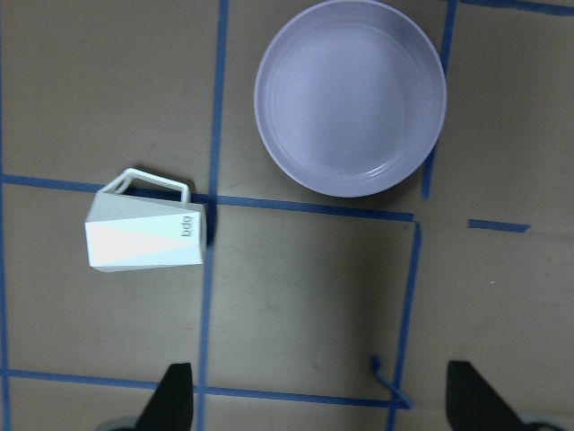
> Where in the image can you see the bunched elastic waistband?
Bunched elastic waistband not found.
